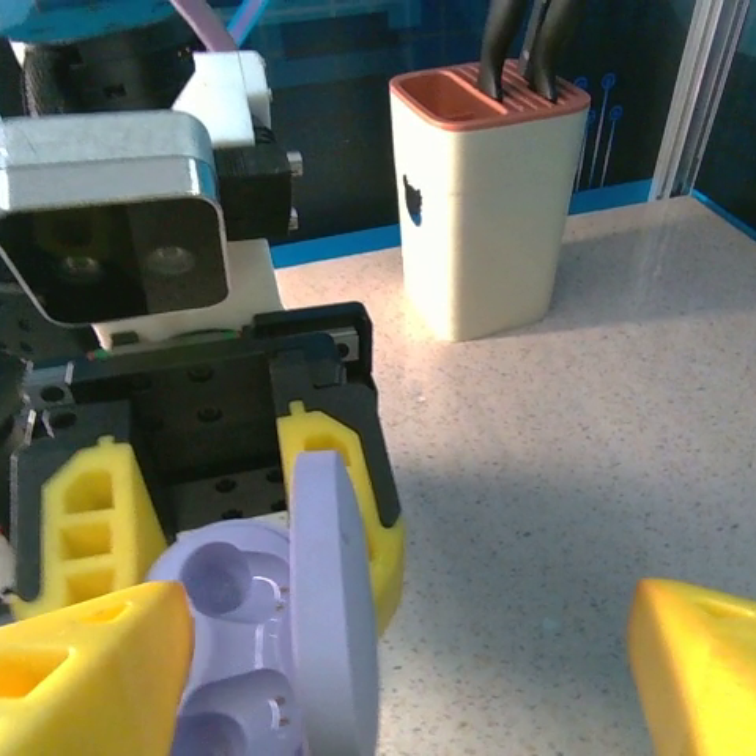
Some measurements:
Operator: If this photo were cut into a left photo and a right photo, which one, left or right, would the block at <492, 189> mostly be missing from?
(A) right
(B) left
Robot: B
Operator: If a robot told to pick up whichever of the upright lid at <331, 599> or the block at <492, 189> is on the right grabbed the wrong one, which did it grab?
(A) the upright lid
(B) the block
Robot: A
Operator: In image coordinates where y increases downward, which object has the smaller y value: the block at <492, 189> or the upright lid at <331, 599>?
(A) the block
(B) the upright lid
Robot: A
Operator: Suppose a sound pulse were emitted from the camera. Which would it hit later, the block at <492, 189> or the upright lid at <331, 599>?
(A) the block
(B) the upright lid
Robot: A
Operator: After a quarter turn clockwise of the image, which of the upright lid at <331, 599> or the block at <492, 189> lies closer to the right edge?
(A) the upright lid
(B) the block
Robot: B
